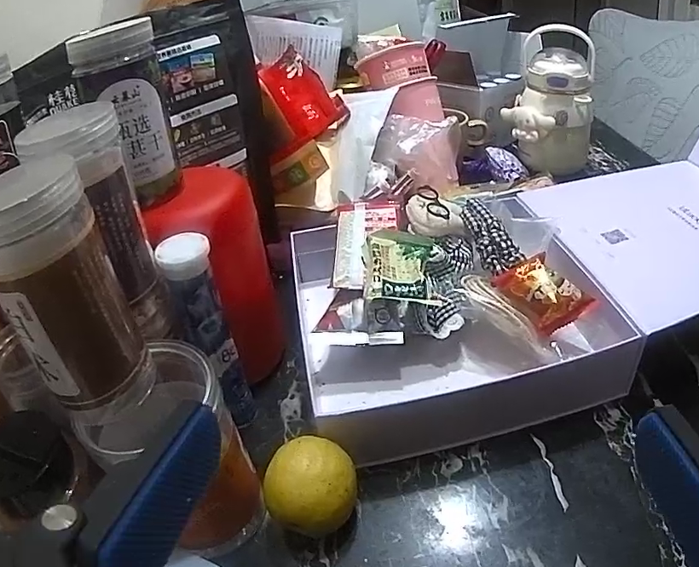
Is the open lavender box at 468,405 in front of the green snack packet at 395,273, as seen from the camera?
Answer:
Yes.
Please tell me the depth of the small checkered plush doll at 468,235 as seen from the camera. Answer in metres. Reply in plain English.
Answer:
The small checkered plush doll at 468,235 appears at a camera distance of 0.44 metres.
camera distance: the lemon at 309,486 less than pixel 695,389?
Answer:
Yes.
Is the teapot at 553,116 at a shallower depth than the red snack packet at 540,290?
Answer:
No.
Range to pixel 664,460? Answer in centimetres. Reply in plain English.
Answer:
In this image, the depth of pixel 664,460 is roughly 9 centimetres.
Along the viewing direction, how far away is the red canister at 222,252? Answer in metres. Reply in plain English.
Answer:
The red canister at 222,252 has a depth from the camera of 0.33 metres.
